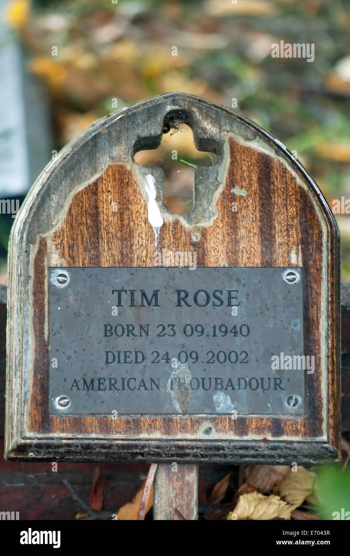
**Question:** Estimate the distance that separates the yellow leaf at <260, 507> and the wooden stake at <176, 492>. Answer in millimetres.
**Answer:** 79

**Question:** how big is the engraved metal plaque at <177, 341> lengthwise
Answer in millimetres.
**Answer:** 152

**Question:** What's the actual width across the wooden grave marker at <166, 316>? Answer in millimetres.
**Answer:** 200

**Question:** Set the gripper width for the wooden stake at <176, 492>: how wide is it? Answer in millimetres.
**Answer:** 26

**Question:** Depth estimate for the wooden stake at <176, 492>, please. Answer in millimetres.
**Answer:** 506

